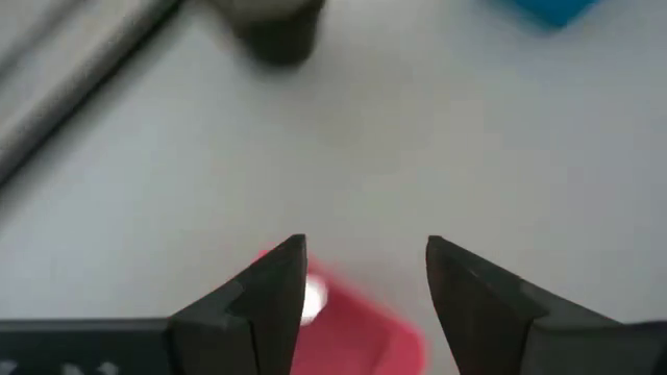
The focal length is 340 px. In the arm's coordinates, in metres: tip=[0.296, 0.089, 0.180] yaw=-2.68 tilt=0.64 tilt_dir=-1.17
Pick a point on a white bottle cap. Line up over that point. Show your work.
White bottle cap: pixel (314, 298)
Spot straight below the gripper: (340, 275)
Gap right in the image ≈ -0.020 m
Gap up in the image ≈ -0.017 m
Image right, in the arm's axes = (cos(yaw), sin(yaw)) = (cos(-2.68), sin(-2.68)) = (-0.895, -0.445)
Image up, in the arm's axes = (-sin(yaw), cos(yaw)) = (0.445, -0.895)
Move = gap right × image right + gap up × image up = -0.020 × (-0.895, -0.445) + (-0.017) × (0.445, -0.895) = (0.010, 0.024) m
Target = tip + move = (0.296, 0.089) + (0.010, 0.024) = (0.306, 0.113) m
Length of the move = √(0.010² + 0.024²) = 0.026 m
Lined up to begin with (within 0.02 m)? 0.026 ≥ 0.02, so no
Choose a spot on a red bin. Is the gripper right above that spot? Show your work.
Red bin: pixel (359, 328)
Spot straight below the gripper: (340, 275)
Gap right in the image ≈ 0.014 m
Gap up in the image ≈ -0.041 m
Image right, in the arm's axes = (cos(yaw), sin(yaw)) = (cos(-2.68), sin(-2.68)) = (-0.895, -0.445)
Image up, in the arm's axes = (-sin(yaw), cos(yaw)) = (0.445, -0.895)
Move = gap right × image right + gap up × image up = 0.014 × (-0.895, -0.445) + (-0.041) × (0.445, -0.895) = (-0.031, 0.030) m
Target = tip + move = (0.296, 0.089) + (-0.031, 0.030) = (0.265, 0.119) m
Length of the move = √((-0.031)² + 0.030²) = 0.043 m
Lined up (within 0.02 m)? 0.043 ≥ 0.02, so no
